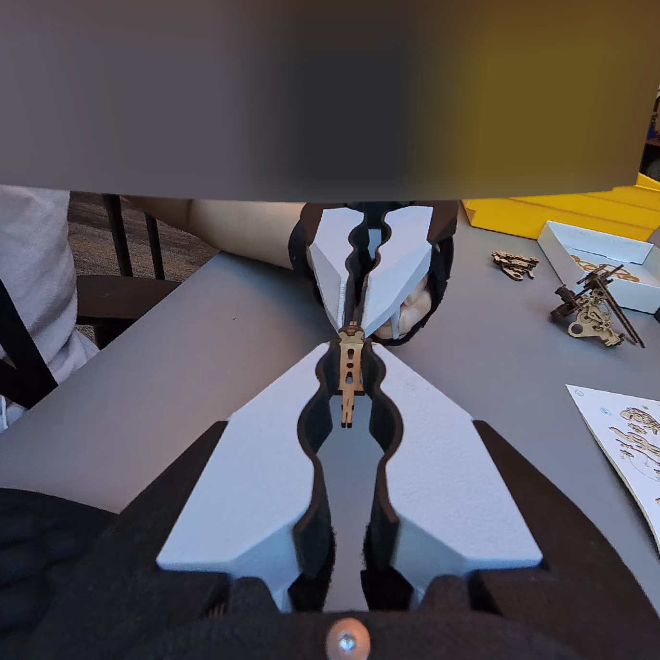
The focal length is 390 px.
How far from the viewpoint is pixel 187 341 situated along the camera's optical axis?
296mm

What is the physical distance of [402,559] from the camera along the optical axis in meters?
0.07

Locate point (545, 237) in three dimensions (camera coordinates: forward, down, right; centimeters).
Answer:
(58.2, -13.7, 32.7)

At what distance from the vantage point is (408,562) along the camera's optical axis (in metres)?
0.07

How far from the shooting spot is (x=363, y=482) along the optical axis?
0.21 metres

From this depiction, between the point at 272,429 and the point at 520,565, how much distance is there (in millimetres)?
57

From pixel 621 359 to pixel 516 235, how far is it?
316mm

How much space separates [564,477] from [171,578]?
0.830 feet

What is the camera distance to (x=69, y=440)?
8.41 inches

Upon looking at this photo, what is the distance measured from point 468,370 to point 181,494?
10.99 inches

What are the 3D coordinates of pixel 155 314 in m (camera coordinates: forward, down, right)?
(0.320, -0.010, -0.136)

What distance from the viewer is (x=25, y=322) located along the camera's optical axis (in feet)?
0.80

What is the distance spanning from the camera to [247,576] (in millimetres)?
61

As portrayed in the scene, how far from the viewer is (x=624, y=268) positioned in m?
0.57

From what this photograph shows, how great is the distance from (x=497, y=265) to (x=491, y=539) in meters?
0.50

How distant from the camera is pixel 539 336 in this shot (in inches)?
14.66

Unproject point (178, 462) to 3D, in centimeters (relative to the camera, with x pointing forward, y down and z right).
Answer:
(8.2, 2.9, -3.2)

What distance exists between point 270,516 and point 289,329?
0.26m
